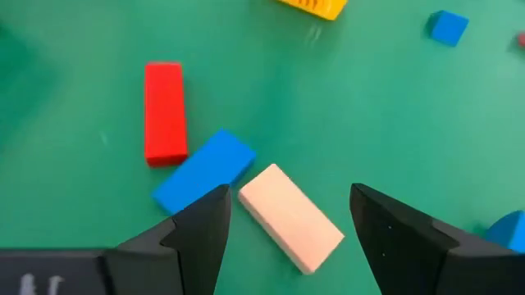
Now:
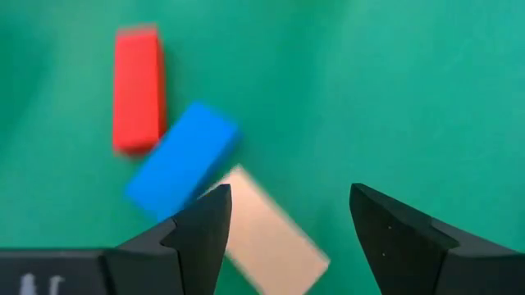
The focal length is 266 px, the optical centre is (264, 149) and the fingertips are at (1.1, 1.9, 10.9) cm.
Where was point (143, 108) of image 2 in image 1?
[174, 128]
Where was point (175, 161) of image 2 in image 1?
[202, 174]
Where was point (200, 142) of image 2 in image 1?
[222, 160]
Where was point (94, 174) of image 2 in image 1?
[124, 179]
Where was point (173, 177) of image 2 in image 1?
[199, 186]
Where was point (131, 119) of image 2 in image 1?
[163, 135]
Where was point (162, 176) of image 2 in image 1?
[190, 185]
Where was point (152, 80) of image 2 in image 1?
[181, 105]
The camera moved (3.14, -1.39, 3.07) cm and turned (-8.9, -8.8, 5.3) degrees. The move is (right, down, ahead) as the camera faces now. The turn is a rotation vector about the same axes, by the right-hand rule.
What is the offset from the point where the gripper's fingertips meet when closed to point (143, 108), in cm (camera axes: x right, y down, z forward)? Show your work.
Match in image 1: (174, 128)
Lens distortion: small
With the camera's turn undone = (174, 128) rotated by (8.9, 8.8, -5.3) degrees = (213, 94)
Disparity in x = 213 - 143 = 70 px
Pixels from centre = 213 - 264 = -51 px
Depth = (focal length · move right - pixels from centre · move ahead) / disparity = (266 · 3.14 - (-51) · 3.07) / 70 = (835.24 - (-156.57)) / 70 = 991.81 / 70 = 14.2 cm
Right of the camera = (x - centre x) · depth / focal length = (143 - 264) · 14.2 / 266 = -6.5 cm
Down from the camera = (y - centre y) · depth / focal length = (108 - 149) · 14.2 / 266 = -2.2 cm
Offset = (right, down, depth) - fingertips = (-6.5, -2.2, 14.2) - (1.1, 1.9, 10.9) = (-7.6, -4.1, 3.3) cm
Would the fingertips close on that exact spot? no
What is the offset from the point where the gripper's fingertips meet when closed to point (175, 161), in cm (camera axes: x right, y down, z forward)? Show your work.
Match in image 1: (202, 174)
Lens distortion: small
With the camera's turn undone = (202, 174) rotated by (8.9, 8.8, -5.3) degrees = (245, 136)
Disparity in x = 245 - 175 = 70 px
Pixels from centre = 245 - 264 = -19 px
Depth = (focal length · move right - pixels from centre · move ahead) / disparity = (266 · 3.14 - (-19) · 3.07) / 70 = (835.24 - (-58.33)) / 70 = 893.57 / 70 = 12.8 cm
Right of the camera = (x - centre x) · depth / focal length = (175 - 264) · 12.8 / 266 = -4.3 cm
Down from the camera = (y - centre y) · depth / focal length = (161 - 149) · 12.8 / 266 = 0.6 cm
Offset = (right, down, depth) - fingertips = (-4.3, 0.6, 12.8) - (1.1, 1.9, 10.9) = (-5.4, -1.3, 1.9) cm
Would the fingertips close on that exact spot? no
